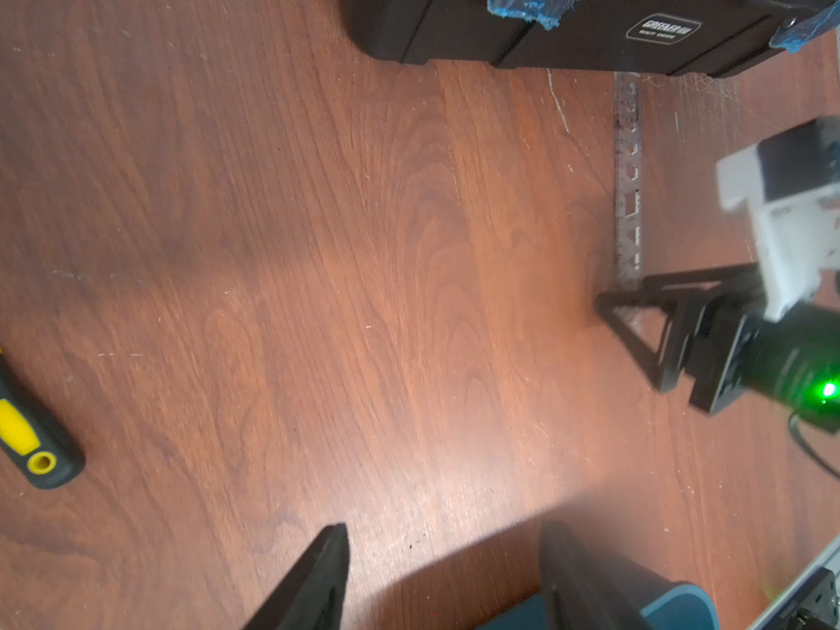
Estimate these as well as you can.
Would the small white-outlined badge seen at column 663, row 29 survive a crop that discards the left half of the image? yes
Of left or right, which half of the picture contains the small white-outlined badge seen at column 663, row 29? right
